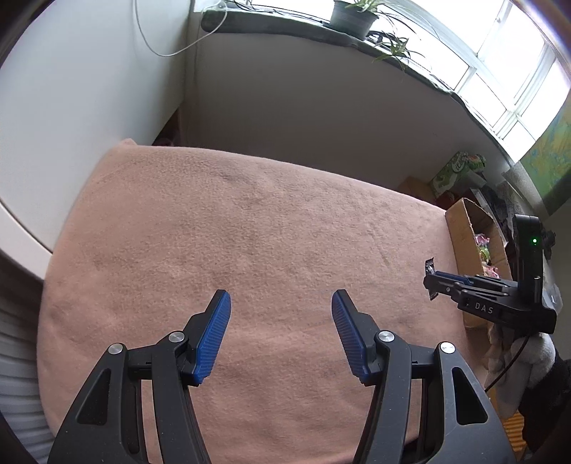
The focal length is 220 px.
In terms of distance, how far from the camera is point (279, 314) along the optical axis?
0.215m

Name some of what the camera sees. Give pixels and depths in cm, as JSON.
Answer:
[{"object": "packet", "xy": [429, 266], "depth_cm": 23.1}, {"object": "pink blanket", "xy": [249, 213], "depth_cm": 26.3}]

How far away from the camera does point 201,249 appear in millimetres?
229

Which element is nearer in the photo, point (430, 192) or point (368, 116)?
point (368, 116)

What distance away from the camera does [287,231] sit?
265 mm

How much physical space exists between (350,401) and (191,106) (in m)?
0.841

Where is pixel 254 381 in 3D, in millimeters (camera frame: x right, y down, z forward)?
(-25, 136, 175)

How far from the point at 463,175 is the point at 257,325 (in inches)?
39.39

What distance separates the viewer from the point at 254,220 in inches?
10.25

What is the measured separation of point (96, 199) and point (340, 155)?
806 millimetres

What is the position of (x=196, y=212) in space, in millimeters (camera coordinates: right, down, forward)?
(-101, -29, 248)

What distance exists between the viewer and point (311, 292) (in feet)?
0.773

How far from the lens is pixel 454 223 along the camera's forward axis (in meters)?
0.344

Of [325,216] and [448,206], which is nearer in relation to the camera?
[325,216]

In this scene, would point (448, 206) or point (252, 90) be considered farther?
point (448, 206)

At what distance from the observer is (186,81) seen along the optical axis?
51.7 centimetres

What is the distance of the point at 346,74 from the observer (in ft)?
1.656

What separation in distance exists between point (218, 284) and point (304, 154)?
71.3 centimetres
